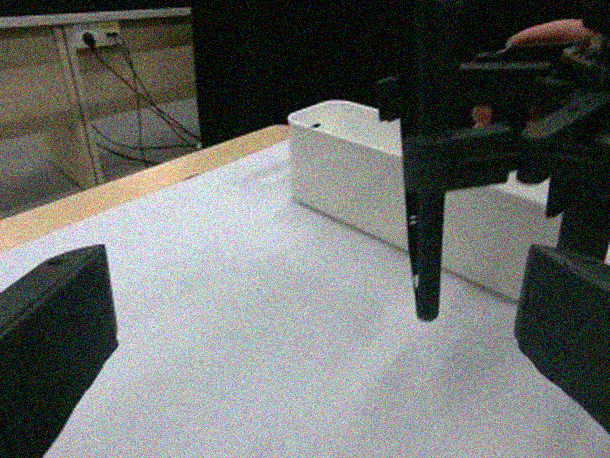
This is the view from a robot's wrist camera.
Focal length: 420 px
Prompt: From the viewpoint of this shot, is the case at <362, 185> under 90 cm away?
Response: Yes

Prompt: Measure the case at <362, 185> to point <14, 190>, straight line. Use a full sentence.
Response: The distance from the case at <362, 185> to point <14, 190> is 194.5 cm.

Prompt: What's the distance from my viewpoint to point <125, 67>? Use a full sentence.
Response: The camera is separated from point <125, 67> by 160.4 cm.

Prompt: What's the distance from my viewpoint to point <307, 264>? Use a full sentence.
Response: From the lens, point <307, 264> is about 38.1 cm away.

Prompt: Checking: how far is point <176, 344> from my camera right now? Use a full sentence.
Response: Relative to the camera, point <176, 344> sits at a depth of 29.2 cm.

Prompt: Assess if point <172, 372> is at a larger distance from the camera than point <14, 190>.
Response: No

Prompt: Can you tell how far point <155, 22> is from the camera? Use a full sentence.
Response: Point <155, 22> appears at a camera distance of 161.2 cm.

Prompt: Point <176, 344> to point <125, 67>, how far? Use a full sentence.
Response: As the crow flies, point <176, 344> to point <125, 67> is 162.5 cm.

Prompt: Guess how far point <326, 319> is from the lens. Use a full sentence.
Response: Point <326, 319> appears at a camera distance of 32.4 cm.

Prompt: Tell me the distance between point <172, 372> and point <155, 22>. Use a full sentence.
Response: Between point <172, 372> and point <155, 22>, the distance is 170.5 cm.

